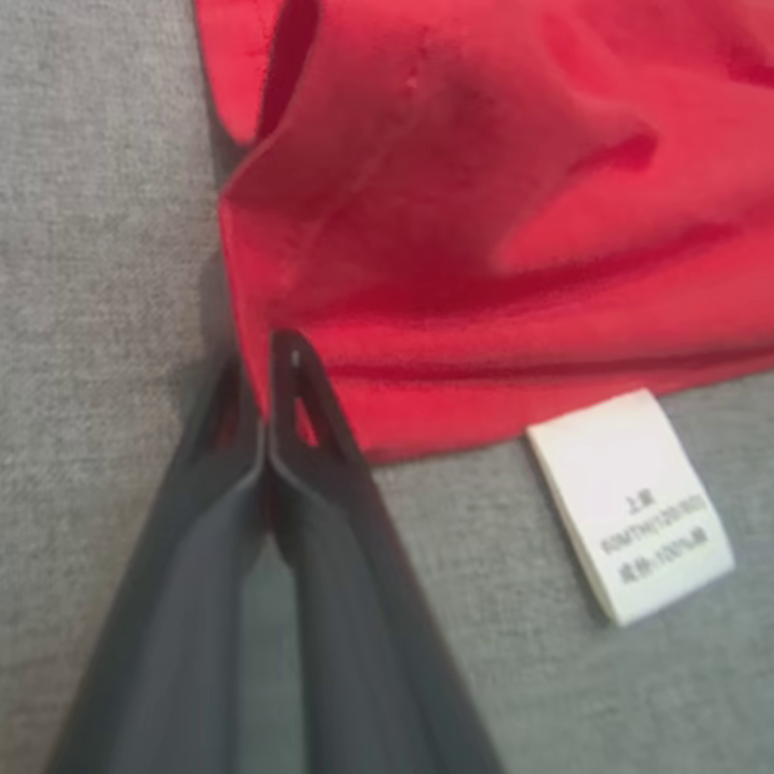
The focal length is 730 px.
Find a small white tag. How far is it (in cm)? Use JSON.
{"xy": [624, 485], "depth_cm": 11.8}
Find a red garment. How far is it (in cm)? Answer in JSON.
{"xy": [690, 131], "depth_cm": 15.9}
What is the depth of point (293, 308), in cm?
11.0
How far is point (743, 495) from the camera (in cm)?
12.7
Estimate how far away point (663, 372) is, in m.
0.14
